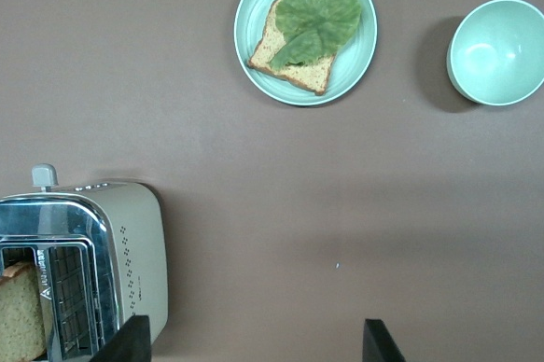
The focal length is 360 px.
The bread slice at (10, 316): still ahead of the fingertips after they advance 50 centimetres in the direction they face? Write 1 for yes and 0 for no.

0

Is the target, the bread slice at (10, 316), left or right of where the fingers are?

The bread slice at (10, 316) lies to the gripper's left.

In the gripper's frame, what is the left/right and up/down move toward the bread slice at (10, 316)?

In the gripper's frame, pointing the fingers straight at the bread slice at (10, 316) calls for a shift of 27.6 centimetres to the left and 7.8 centimetres down.

